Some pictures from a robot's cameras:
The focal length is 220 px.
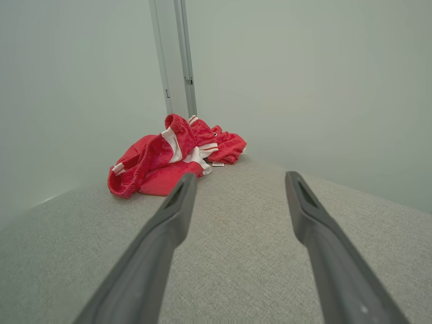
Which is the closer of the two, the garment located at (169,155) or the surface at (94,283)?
The surface at (94,283)
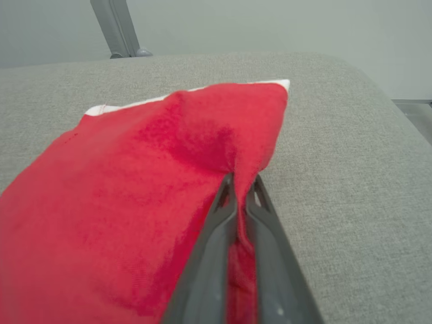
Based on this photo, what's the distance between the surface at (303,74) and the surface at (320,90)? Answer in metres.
0.040 m
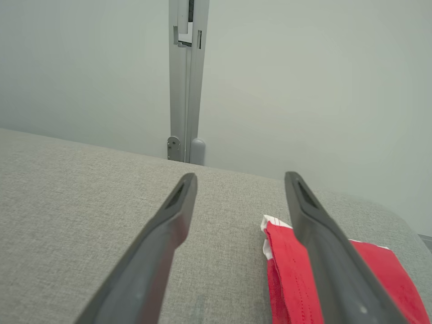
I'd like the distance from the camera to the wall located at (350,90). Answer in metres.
0.474 m
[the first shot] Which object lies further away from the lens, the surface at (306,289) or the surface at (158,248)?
The surface at (306,289)
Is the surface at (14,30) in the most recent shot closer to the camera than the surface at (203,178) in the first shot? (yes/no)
No
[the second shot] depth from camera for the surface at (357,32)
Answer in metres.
0.549 m
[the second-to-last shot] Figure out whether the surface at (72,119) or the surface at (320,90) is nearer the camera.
The surface at (72,119)
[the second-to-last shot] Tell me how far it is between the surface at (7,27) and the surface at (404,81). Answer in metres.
1.106 m
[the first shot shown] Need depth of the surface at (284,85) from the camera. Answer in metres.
0.707 m
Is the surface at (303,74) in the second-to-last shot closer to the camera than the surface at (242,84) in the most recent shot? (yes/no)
Yes
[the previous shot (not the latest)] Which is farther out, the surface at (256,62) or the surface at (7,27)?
The surface at (7,27)
